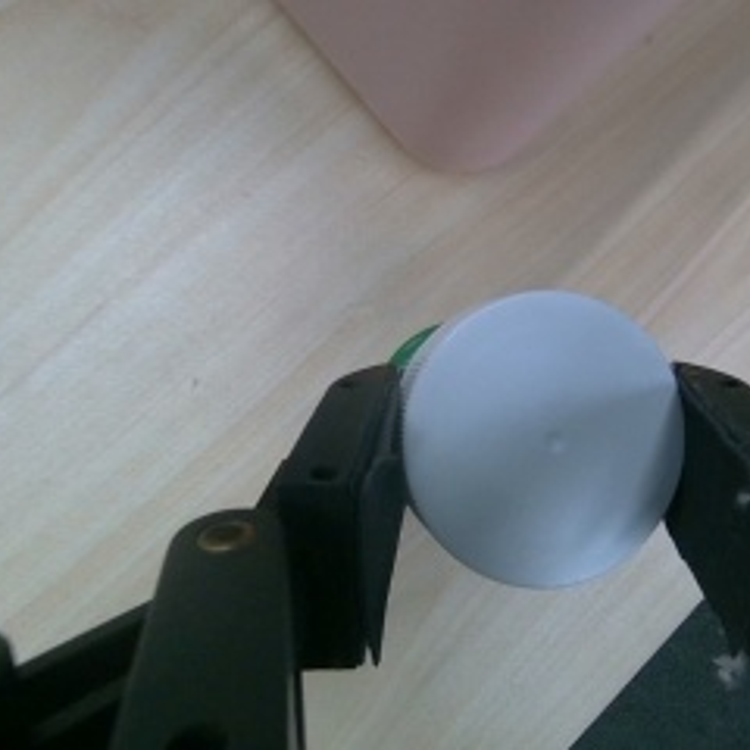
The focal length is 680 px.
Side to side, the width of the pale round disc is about 1.5 inches.
